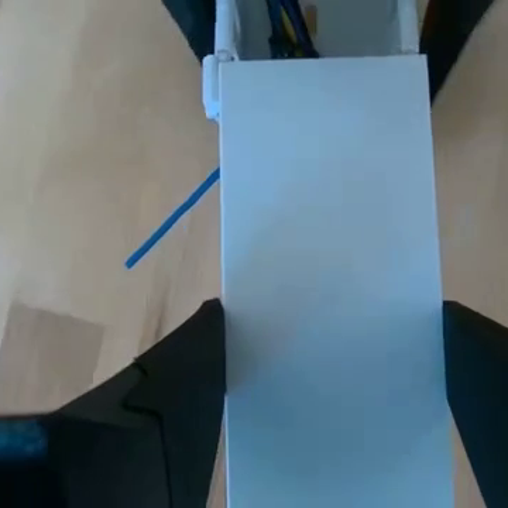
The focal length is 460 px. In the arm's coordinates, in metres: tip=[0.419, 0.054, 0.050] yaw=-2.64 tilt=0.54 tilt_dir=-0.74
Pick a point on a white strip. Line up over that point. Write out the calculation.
White strip: at (339, 443)
Spot straight below the gripper: (335, 330)
Offset right in the picture ≈ 0.003 m
Offset up in the picture ≈ -0.022 m
Picture right, in the arm's axes = (cos(yaw), sin(yaw)) = (cos(-2.64), sin(-2.64)) = (-0.877, -0.481)
Picture up, in the arm's axes = (-sin(yaw), cos(yaw)) = (0.481, -0.877)
Move = offset right · picture right + offset up · picture up = 0.003 · (-0.877, -0.481) + (-0.022) · (0.481, -0.877) = (-0.013, 0.018) m
Target = tip + move = (0.419, 0.054) + (-0.013, 0.018) = (0.406, 0.072) m
Length of the move = √((-0.013)² + 0.018²) = 0.022 m
Lined up before the move (within 0.02 m)? 0.022 ≥ 0.02, so no
